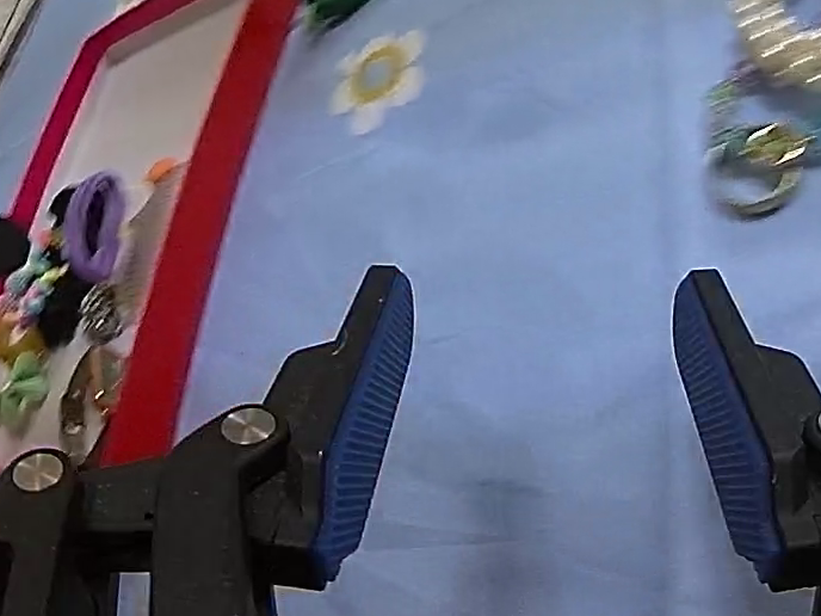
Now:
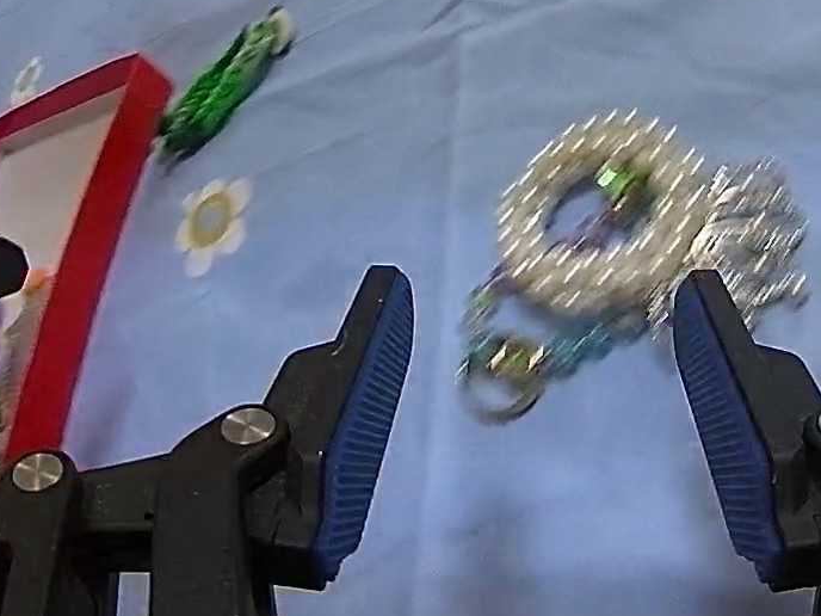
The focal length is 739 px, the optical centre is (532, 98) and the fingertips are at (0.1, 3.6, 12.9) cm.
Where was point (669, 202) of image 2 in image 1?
out of view
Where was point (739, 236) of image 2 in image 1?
out of view
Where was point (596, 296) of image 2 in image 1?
out of view
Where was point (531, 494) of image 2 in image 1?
[803, 290]
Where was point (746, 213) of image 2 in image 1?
out of view
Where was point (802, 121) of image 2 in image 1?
out of view
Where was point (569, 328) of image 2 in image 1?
out of view
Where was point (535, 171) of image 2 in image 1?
out of view
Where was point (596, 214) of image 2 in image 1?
out of view
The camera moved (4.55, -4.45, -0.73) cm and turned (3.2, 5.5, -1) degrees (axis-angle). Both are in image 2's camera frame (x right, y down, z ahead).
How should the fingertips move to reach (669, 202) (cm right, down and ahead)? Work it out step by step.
Match in image 1: out of view, so can't triangulate
Depth ≈ 17.9 cm
Right of the camera = (x - centre x) * depth / focal length = (669 - 532) * 17.9 / 739 = 3.3 cm
Down from the camera = (y - centre y) * depth / focal length = (202 - 98) * 17.9 / 739 = 2.5 cm
Offset = (right, down, depth) - fingertips = (3.3, 2.5, 17.9) - (0.1, 3.6, 12.9) = (3.2, -1.1, 5.0) cm
Would closing now pinch that exact spot? no
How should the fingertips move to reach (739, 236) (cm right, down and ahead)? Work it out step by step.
Match in image 1: out of view, so can't triangulate
Depth ≈ 17.0 cm
Right of the camera ≈ 5.0 cm
Down from the camera ≈ 3.3 cm
Offset = (right, down, depth) - fingertips = (5.0, 3.3, 17.0) - (0.1, 3.6, 12.9) = (4.9, -0.3, 4.1) cm
Would closing now pinch that exact spot? no
